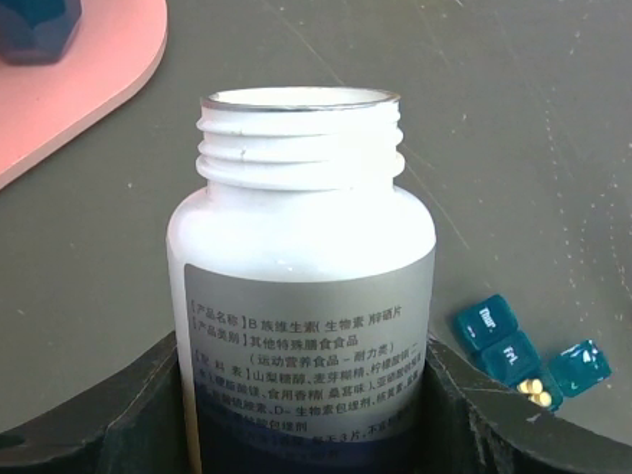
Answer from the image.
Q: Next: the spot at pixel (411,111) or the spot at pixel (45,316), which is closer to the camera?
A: The spot at pixel (45,316).
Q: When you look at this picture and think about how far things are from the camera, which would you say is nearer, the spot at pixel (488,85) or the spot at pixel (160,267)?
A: The spot at pixel (160,267).
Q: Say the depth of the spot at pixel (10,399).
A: ~33.1 cm.
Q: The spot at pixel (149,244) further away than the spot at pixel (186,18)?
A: No.
